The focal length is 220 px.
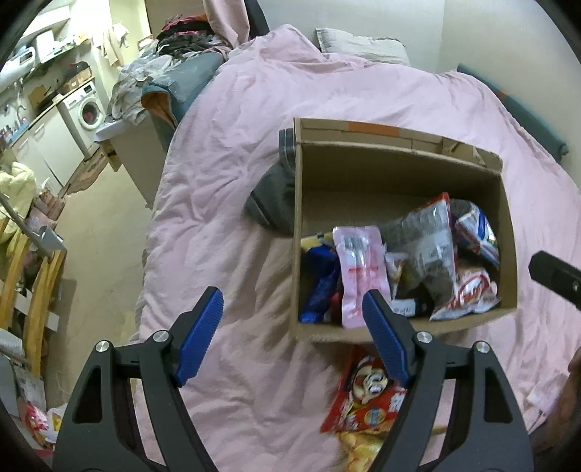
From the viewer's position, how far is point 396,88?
653mm

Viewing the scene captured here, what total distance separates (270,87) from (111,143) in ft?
2.04

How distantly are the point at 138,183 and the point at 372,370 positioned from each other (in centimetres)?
99.0

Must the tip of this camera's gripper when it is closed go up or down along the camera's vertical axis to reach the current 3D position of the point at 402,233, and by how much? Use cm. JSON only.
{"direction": "up", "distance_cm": 3.5}

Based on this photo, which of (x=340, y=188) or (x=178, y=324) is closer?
(x=178, y=324)

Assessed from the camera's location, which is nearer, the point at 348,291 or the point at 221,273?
the point at 348,291

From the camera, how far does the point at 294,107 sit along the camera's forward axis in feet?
1.65

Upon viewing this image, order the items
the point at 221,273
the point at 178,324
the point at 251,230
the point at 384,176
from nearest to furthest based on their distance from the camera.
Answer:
the point at 178,324, the point at 384,176, the point at 221,273, the point at 251,230

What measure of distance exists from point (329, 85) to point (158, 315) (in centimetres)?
83.7

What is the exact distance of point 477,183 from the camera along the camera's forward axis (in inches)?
8.91

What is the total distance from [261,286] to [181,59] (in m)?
0.77

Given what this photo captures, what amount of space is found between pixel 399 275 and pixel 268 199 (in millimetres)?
208

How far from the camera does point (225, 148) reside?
39.1 cm

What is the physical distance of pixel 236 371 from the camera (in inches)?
8.23

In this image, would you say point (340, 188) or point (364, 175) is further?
point (340, 188)

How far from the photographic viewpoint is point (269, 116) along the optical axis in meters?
0.48

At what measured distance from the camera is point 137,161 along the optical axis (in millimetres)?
653

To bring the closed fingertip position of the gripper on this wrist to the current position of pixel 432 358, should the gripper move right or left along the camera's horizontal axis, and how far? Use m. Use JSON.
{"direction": "right", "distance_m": 0.049}

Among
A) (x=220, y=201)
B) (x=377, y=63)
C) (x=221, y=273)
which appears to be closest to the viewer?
(x=221, y=273)

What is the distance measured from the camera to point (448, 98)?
2.125ft

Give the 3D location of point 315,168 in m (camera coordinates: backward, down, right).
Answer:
(-0.248, -0.074, 0.027)

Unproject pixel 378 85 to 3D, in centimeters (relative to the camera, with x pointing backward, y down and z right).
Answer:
(-66.4, -55.8, 32.8)

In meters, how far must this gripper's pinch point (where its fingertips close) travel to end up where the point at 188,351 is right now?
0.07

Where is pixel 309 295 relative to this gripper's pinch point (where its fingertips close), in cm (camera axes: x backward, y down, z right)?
(-11.5, 3.5, 2.0)

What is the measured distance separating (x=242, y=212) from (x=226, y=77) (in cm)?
37.4

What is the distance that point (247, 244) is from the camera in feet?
1.02

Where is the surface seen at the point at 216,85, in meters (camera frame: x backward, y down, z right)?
(-0.408, -0.338, -0.171)
